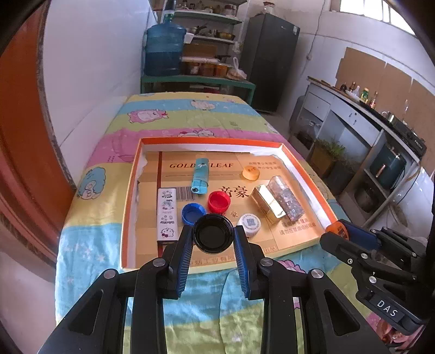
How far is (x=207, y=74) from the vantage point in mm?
991

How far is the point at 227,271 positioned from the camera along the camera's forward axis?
171 mm

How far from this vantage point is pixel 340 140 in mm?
1235

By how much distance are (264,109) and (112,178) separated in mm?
2377

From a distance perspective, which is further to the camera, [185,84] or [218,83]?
[185,84]

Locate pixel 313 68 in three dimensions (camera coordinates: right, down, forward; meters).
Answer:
(1.275, -1.518, 1.480)

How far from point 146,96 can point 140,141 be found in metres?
0.424

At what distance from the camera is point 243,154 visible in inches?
13.32

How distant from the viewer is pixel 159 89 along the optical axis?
59.48 inches

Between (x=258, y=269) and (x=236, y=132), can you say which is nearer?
(x=258, y=269)

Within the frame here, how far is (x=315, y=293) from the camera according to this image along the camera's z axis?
5.1 centimetres

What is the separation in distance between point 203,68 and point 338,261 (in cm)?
123.0

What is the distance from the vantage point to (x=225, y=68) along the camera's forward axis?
99.1cm

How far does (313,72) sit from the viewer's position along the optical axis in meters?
1.500

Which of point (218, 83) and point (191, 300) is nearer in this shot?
point (191, 300)

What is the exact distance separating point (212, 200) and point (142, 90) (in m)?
1.032

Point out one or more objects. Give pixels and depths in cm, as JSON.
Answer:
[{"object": "black cap", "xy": [213, 235], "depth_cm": 11.8}]

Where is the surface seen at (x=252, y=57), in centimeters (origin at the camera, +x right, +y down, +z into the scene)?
(46.7, -159.5, 158.8)
